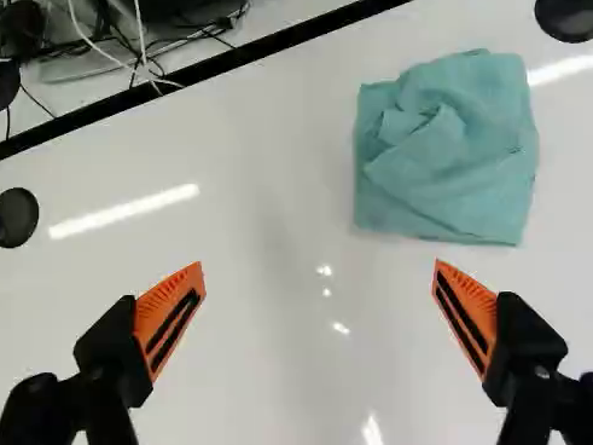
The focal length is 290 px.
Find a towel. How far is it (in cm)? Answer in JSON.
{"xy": [446, 150], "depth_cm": 32.3}
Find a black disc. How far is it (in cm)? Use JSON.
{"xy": [569, 12], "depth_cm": 37.1}
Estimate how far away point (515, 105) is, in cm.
33.4
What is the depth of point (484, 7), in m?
0.386
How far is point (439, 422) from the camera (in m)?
0.316
